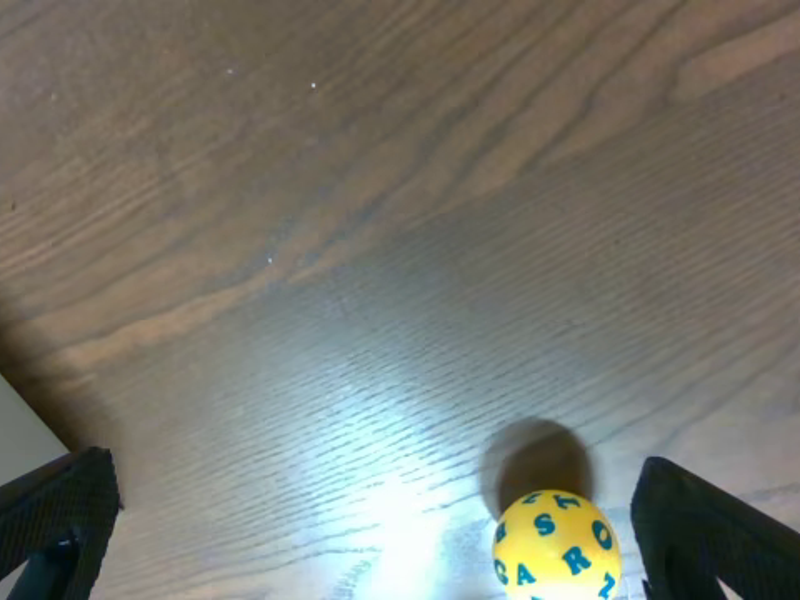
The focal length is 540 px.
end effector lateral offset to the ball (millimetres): 94 to the right
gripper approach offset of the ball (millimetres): 117
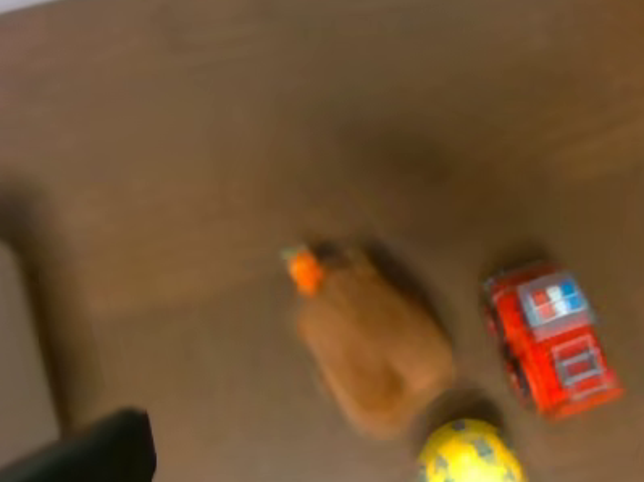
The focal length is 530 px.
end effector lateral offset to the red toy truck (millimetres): 89 to the right
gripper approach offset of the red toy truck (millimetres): 219
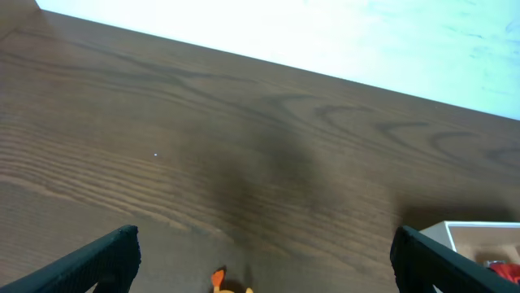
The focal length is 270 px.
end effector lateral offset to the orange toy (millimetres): 54 to the left
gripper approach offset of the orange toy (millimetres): 142
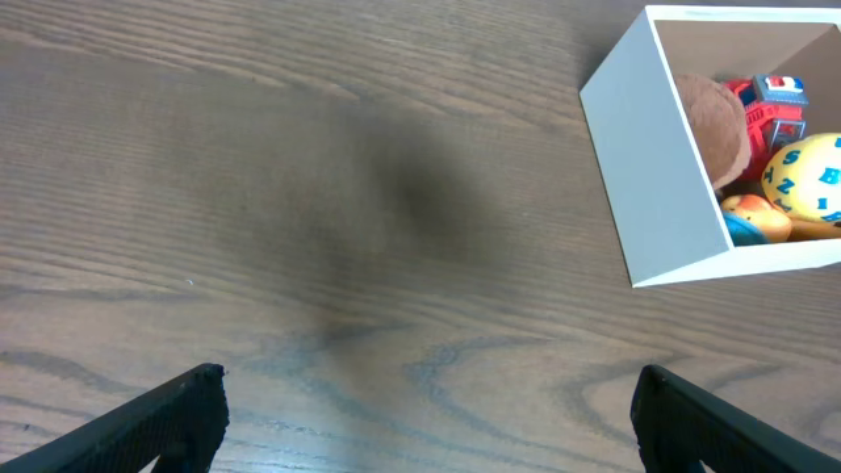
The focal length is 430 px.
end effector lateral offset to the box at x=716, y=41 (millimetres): 238 to the right
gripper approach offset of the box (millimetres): 310
